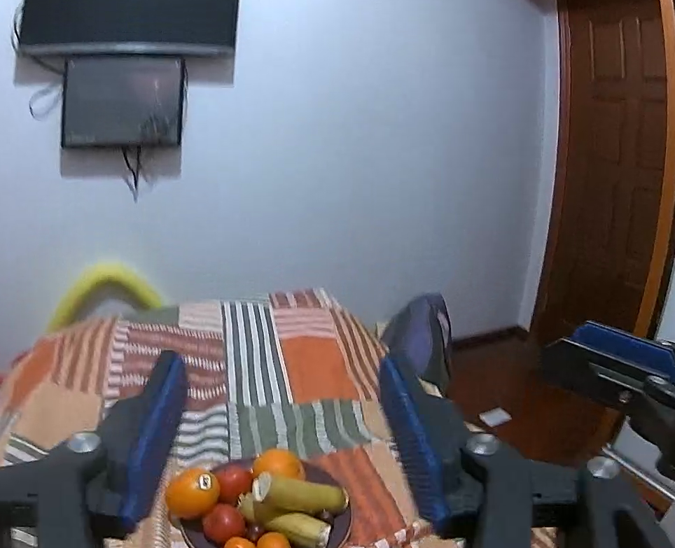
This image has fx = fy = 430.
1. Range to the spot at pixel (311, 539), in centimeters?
38.4 cm.
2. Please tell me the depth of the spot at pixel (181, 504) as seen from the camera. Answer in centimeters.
38.7 cm.
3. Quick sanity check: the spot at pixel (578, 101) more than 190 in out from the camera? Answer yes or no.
No.
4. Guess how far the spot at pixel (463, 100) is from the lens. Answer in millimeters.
1809 mm.
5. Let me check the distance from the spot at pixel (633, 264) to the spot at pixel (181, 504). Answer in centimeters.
211.7 cm.
